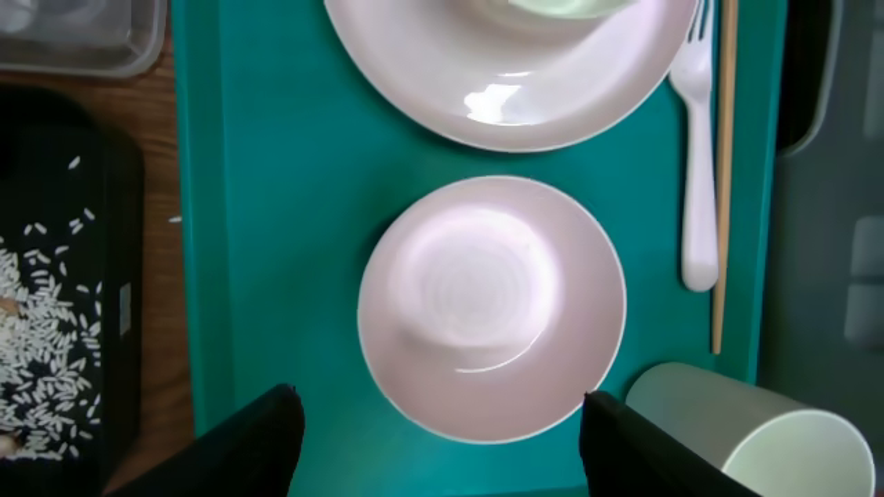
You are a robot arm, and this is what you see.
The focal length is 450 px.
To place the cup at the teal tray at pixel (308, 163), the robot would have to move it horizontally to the left in the image.
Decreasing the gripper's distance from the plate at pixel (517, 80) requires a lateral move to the right.
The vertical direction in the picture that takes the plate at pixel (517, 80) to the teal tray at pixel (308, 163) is down.
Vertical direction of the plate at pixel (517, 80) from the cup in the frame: up
